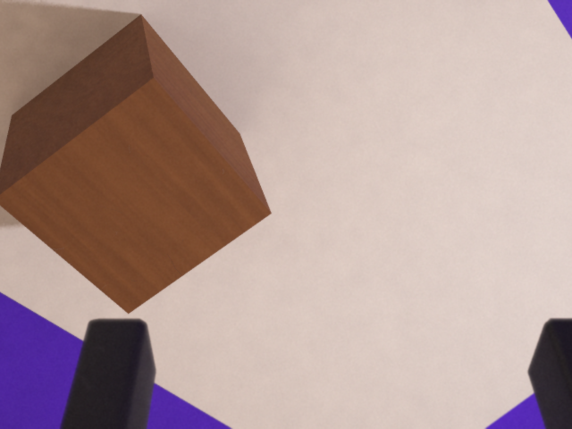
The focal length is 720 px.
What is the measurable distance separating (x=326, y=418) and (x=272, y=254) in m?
0.11

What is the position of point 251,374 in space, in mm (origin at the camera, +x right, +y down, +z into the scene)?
(-16, 76, 341)

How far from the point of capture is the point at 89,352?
115 millimetres

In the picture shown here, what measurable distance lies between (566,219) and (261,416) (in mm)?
175

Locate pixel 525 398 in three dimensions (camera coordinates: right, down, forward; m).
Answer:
(0.133, 0.101, 0.398)

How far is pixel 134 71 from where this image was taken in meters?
0.20

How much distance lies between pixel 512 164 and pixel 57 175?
19.5cm

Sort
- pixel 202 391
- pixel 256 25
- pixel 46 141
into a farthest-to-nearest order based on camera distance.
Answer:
pixel 202 391 > pixel 256 25 > pixel 46 141

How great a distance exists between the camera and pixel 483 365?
1.231ft

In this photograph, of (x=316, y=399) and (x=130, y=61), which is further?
(x=316, y=399)

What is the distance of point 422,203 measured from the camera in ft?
1.01

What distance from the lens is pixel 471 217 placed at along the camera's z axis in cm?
32.0

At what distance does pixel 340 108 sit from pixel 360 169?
0.03 m

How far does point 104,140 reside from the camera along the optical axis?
0.20 meters

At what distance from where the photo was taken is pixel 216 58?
254mm

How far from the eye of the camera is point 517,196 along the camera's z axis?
1.047 feet

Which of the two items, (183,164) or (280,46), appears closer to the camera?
(183,164)

